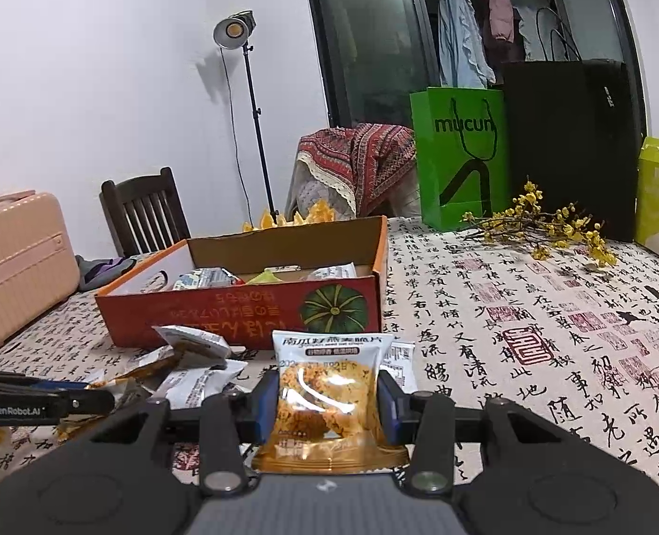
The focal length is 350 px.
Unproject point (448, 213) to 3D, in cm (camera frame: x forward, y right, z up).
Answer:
(61.8, 21.8, 10.2)

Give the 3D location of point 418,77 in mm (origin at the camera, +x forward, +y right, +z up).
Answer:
(1858, 532, 1164)

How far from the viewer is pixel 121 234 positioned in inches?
37.62

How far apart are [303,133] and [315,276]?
1669mm

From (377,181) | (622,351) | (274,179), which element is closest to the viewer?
(622,351)

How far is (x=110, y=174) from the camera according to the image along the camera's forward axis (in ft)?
3.14

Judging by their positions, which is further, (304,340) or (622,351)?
(622,351)

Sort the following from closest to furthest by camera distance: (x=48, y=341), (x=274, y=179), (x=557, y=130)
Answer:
(x=48, y=341) → (x=557, y=130) → (x=274, y=179)

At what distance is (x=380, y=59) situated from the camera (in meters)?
1.85

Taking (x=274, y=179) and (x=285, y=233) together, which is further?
(x=274, y=179)

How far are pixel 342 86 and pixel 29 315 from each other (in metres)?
1.95

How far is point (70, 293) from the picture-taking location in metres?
0.60

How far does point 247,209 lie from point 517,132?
1.77 metres

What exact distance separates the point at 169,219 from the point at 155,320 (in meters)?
1.04

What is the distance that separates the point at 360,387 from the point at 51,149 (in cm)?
102.8

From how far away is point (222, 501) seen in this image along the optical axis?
47mm

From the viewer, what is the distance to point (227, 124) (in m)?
1.92

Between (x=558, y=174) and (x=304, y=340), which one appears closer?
(x=304, y=340)

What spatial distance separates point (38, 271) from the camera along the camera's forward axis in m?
0.51

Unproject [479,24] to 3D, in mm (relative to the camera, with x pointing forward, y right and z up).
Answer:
(2075, 1160, 1936)

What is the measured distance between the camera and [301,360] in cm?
14.3

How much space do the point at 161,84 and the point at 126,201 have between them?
0.64 m

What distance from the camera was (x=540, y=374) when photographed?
0.23 meters
